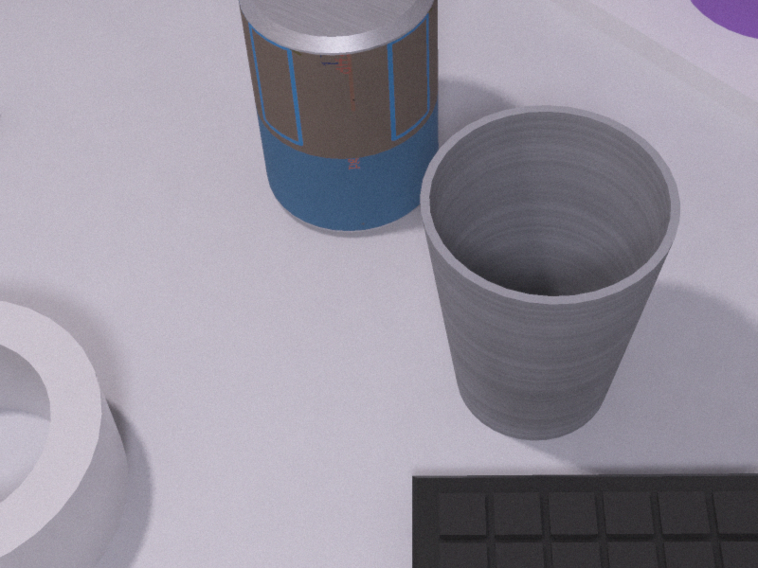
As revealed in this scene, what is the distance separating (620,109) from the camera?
59.4 centimetres

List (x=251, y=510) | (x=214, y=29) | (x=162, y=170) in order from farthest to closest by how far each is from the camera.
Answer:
1. (x=214, y=29)
2. (x=162, y=170)
3. (x=251, y=510)

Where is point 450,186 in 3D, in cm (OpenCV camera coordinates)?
(2.4, -3.3, 45.3)

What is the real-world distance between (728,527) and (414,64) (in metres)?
0.199

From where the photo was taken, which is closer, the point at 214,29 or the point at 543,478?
the point at 543,478

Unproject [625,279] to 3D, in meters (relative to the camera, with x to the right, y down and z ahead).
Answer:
(0.076, -0.001, 0.408)

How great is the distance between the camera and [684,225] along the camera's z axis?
0.553 meters

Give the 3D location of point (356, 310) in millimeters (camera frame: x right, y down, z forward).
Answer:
(-9, 10, 534)

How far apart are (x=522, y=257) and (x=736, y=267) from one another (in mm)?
98

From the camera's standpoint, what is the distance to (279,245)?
1.822ft

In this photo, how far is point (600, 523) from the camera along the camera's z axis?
460mm

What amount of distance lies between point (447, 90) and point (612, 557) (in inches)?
9.56

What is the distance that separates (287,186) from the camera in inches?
21.42

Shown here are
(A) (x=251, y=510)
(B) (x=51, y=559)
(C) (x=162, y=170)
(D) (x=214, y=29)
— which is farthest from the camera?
(D) (x=214, y=29)

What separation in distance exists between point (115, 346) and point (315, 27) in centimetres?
15.2

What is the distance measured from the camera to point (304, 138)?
511 mm

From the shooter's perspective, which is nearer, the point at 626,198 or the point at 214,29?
the point at 626,198

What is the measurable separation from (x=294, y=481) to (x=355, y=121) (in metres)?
0.136

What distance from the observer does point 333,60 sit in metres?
0.473

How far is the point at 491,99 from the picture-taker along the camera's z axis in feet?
1.969

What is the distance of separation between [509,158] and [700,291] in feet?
0.386

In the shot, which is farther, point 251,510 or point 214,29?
point 214,29

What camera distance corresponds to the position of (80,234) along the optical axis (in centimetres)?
56.3
